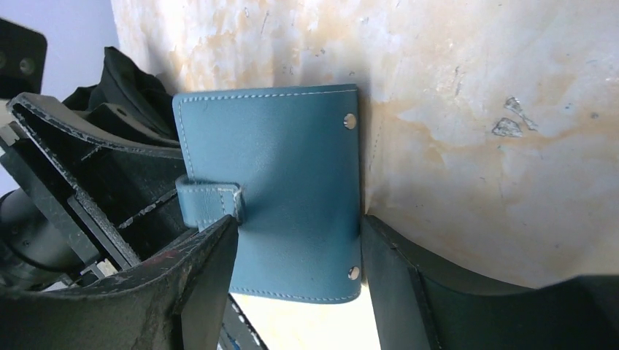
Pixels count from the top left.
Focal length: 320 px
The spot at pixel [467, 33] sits 4 in from the camera.
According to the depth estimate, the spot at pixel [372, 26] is 5 in from the camera.
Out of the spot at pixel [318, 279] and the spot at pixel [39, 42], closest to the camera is the spot at pixel [318, 279].
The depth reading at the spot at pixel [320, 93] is 5 in.
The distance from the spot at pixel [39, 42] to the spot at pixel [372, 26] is 8 in.
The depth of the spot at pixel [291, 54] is 7 in.
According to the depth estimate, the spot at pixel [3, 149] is 6 in from the camera.
